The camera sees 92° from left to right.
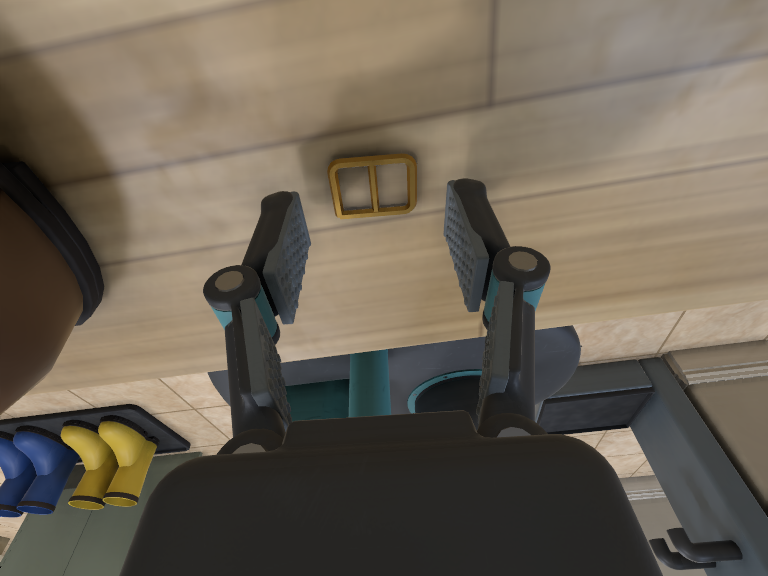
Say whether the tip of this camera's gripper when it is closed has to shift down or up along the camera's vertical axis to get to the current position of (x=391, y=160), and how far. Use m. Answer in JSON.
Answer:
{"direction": "up", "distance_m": 0.029}

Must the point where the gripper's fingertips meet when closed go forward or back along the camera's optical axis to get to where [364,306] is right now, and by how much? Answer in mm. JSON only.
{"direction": "forward", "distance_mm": 75}

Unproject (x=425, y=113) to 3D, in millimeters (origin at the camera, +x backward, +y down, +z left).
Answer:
(-135, -64, -15)

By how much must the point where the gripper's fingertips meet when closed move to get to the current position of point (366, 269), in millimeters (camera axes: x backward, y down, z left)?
(-55, 11, 6)

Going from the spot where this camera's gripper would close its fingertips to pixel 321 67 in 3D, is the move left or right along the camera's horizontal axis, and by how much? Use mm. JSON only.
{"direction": "left", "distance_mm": 18}

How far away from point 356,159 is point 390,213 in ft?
0.093

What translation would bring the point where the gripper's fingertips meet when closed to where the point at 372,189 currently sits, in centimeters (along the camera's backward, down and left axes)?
(-1.8, -2.0, 0.2)

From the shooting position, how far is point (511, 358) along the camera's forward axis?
81 mm

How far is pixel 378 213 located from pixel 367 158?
2.5 centimetres

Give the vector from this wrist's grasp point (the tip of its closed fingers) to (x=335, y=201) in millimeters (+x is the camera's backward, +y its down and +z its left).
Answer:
(-21, -16, 17)

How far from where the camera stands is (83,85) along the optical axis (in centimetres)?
12.4

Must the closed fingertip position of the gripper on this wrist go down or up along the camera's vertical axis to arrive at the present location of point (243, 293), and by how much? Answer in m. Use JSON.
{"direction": "down", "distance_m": 0.022}

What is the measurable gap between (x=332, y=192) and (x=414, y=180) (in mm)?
34

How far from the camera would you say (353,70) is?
4.89 inches

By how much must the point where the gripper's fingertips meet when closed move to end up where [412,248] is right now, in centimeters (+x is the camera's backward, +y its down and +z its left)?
(-4.6, 0.1, -1.7)

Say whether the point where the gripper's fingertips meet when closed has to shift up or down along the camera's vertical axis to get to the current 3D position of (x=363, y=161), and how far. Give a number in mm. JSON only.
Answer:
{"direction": "up", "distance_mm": 29}

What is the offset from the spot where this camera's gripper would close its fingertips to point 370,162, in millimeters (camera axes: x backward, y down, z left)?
(-9, -29, 2)

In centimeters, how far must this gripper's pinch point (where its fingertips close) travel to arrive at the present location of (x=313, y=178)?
4.0

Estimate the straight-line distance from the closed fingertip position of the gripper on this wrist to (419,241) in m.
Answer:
0.047

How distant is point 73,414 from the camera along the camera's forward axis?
4.157 ft
